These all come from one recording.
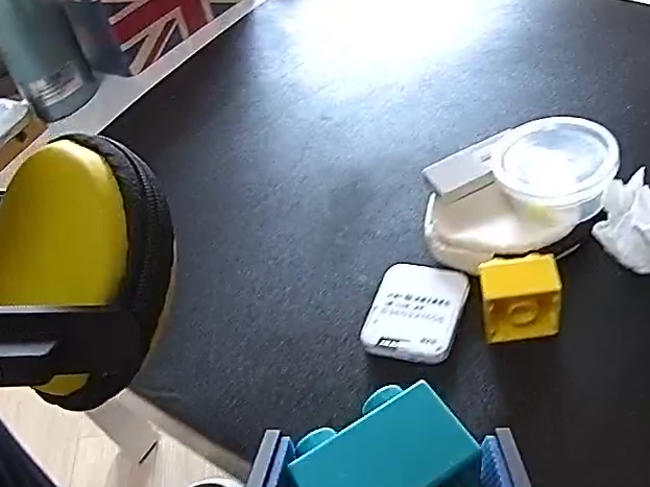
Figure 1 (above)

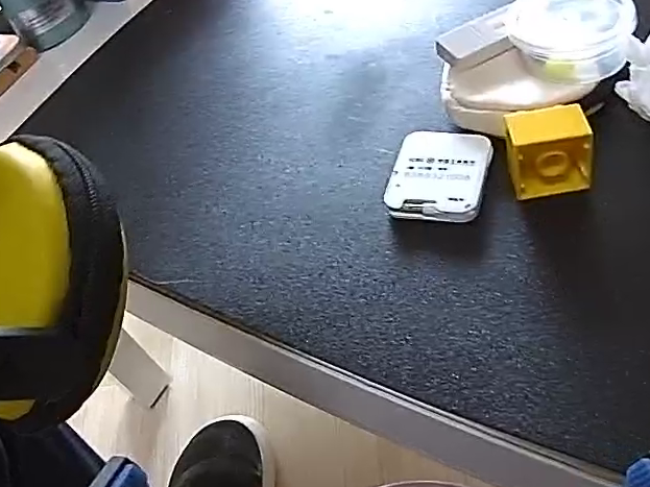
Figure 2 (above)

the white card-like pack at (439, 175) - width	4.0 centimeters.
